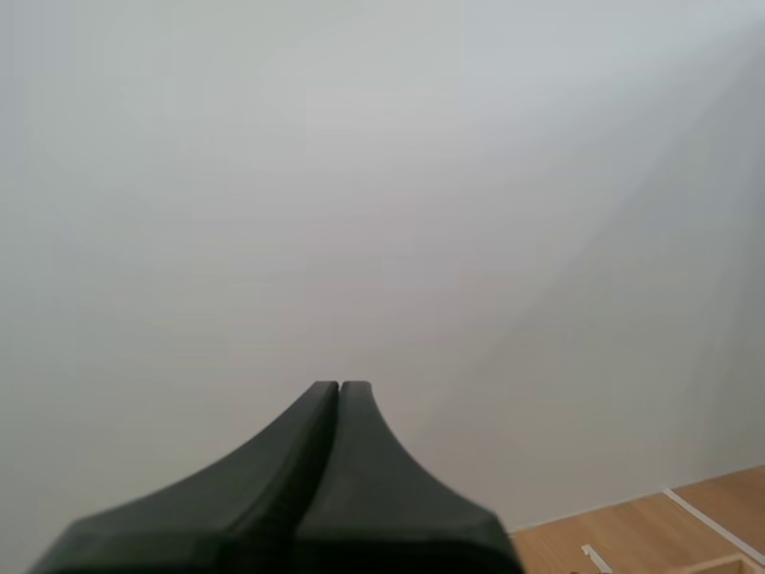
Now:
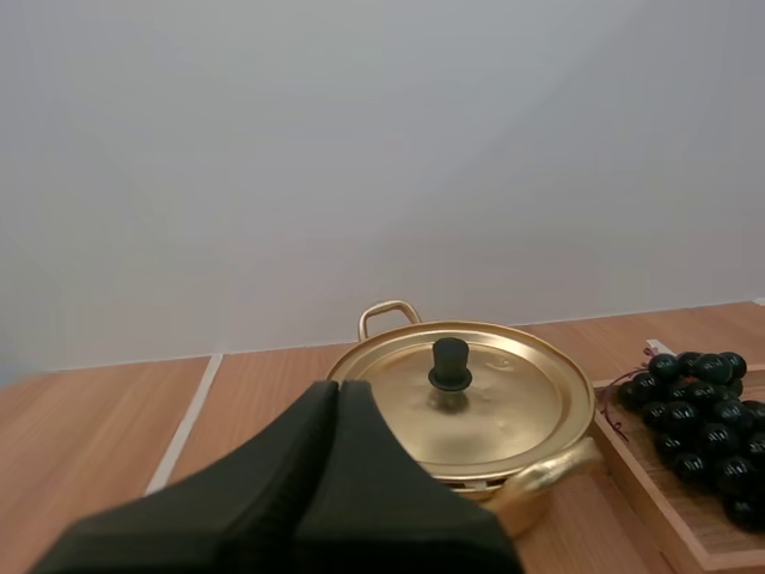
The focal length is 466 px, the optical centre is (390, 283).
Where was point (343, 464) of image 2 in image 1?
on the gripper
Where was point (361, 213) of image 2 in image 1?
hidden
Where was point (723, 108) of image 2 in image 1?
[595, 361]
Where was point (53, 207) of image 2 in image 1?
[98, 502]
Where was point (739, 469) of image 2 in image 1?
out of view
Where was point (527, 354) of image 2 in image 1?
out of view
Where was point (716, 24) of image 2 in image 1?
[573, 313]
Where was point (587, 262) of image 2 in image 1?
[524, 481]
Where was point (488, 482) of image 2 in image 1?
out of view
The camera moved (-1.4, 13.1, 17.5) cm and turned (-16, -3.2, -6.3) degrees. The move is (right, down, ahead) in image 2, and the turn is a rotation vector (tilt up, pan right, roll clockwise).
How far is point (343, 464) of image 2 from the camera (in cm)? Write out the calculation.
Match in image 1: it moves with the camera, so can't triangulate
Depth ≈ 7.4 cm
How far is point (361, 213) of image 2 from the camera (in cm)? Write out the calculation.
Match in image 1: hidden, so can't triangulate
Depth ≈ 46.0 cm
